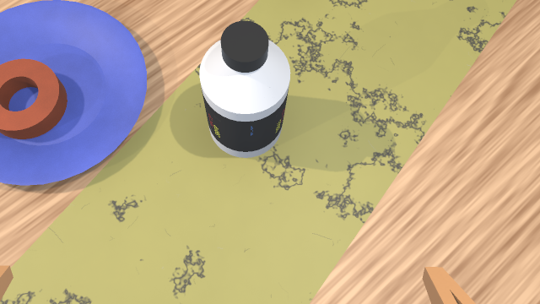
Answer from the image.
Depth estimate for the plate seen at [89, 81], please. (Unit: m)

0.423

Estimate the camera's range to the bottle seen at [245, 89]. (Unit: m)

0.315

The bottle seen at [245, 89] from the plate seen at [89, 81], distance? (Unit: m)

0.181

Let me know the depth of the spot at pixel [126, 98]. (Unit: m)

0.410

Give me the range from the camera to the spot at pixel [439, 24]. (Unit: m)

0.465

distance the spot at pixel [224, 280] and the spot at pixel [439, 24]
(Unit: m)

0.313

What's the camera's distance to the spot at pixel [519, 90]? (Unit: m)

0.444

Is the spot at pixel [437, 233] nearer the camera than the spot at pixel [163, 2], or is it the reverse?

spot at pixel [437, 233]

